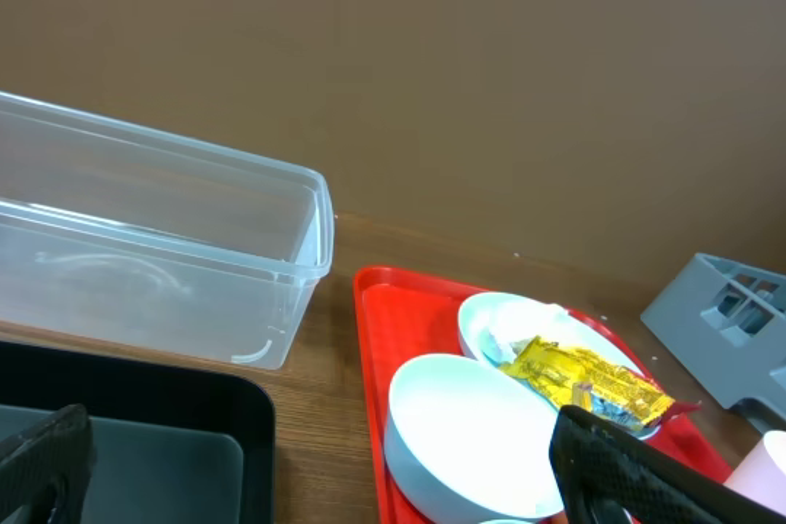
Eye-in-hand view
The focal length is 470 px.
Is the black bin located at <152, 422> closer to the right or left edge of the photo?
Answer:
left
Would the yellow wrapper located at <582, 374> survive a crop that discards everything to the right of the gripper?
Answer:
no
